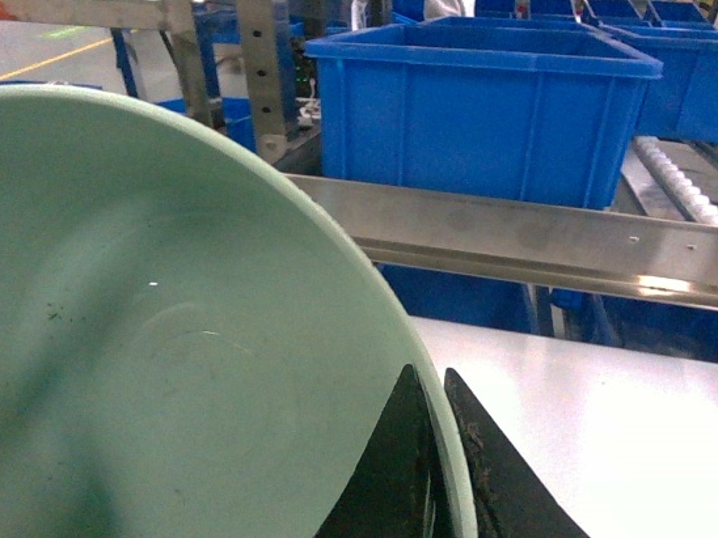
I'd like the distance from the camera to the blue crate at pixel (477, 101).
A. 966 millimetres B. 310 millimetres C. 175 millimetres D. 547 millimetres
D. 547 millimetres
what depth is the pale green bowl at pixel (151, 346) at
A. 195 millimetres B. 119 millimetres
B. 119 millimetres
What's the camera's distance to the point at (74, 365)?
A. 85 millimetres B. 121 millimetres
B. 121 millimetres
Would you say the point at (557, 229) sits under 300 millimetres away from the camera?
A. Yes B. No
B. No
